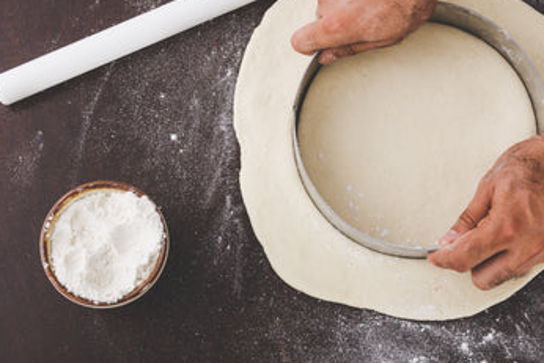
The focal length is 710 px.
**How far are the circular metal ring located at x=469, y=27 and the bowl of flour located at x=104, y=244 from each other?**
33.8 cm

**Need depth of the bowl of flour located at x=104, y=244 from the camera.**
53.4 cm

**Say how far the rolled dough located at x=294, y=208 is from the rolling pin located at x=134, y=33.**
19.8 cm

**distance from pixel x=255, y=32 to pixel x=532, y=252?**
28.9 cm

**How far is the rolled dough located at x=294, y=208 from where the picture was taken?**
57.7 cm

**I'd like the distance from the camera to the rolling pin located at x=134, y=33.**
59.4 cm

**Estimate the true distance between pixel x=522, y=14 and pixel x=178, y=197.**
33.3 cm

